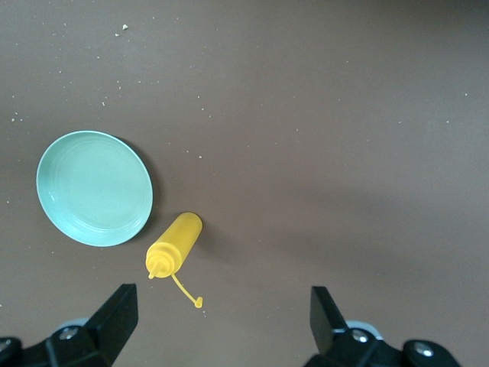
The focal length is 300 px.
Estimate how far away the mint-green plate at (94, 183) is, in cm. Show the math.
True size ≈ 19.6 cm
Edge pixels: (51, 145), (137, 231)
Apparent size = √((137 - 51)² + (231 - 145)²) = 122 px
Distance from the camera = focal length · true size / apparent size = 300 · 19.6 / 122 = 48.2 cm
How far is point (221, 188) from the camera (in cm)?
49.8
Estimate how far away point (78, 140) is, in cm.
47.9
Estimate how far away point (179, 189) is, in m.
0.503
